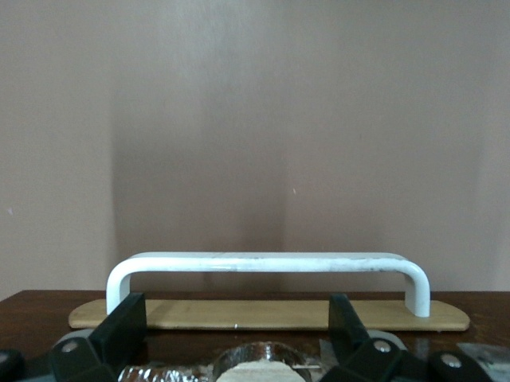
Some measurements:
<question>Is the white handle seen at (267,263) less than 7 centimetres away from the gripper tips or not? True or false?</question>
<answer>True.</answer>
